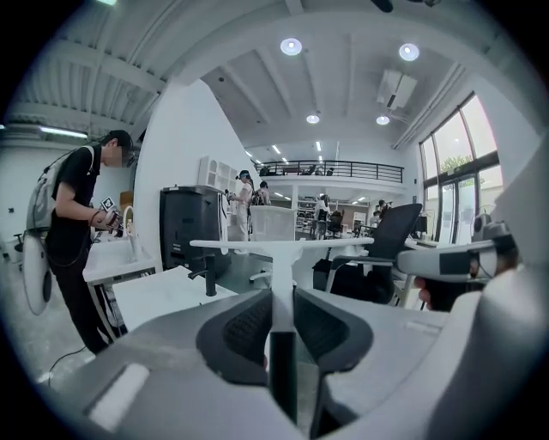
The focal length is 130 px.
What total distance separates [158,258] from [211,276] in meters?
1.207

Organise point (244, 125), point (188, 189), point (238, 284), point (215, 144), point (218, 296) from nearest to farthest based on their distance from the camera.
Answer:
point (218, 296) < point (188, 189) < point (238, 284) < point (215, 144) < point (244, 125)

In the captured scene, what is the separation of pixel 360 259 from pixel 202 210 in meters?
1.310

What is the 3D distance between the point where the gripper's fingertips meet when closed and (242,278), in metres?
1.538

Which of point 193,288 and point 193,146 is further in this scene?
point 193,146

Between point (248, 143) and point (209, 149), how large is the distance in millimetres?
4564

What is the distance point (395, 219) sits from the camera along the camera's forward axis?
0.693 m

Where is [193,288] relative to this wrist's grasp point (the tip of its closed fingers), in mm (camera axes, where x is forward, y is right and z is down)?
(379, -386, 240)

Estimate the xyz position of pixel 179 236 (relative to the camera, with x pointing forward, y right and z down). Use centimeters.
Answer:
(110.2, -96.4, 13.4)

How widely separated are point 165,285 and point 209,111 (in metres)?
3.297

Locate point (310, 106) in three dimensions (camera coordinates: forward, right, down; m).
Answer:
(4.243, 1.403, -4.892)

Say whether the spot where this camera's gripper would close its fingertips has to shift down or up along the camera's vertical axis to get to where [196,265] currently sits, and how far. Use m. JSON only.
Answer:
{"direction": "down", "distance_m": 0.360}

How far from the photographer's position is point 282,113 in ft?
15.878

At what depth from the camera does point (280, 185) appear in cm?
595.1

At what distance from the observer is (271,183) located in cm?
601.0

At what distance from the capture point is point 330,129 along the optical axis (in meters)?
4.685

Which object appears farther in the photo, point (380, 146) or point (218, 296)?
point (380, 146)

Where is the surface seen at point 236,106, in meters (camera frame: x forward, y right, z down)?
(4.507, -1.830, -5.193)

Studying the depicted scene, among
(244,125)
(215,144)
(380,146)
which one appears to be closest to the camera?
(215,144)

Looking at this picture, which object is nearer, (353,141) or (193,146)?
(193,146)

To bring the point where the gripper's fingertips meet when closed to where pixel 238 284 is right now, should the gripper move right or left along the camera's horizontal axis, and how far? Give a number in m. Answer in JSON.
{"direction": "left", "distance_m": 0.423}

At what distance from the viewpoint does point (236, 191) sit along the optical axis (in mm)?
3231

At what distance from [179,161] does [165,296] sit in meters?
2.288

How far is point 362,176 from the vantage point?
4.832 m

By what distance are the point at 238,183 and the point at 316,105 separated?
4.688 m

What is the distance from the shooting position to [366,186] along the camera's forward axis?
4.572m

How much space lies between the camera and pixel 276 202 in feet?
23.803
